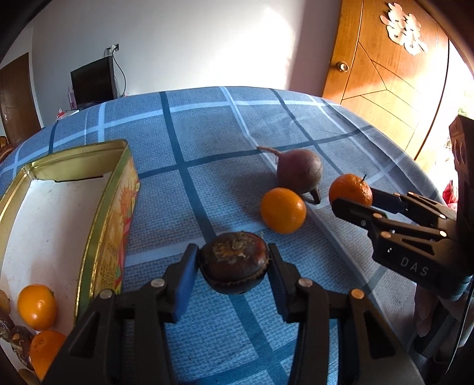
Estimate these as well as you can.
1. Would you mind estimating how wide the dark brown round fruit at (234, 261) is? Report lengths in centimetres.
I'd put it at 4.1 cm.
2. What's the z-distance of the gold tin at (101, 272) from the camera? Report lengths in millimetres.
It's roughly 79 mm from the lens.
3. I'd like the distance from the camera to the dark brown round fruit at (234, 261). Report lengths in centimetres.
I'd say 9.2 cm.
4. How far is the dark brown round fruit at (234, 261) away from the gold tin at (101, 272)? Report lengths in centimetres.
About 7.9 cm.
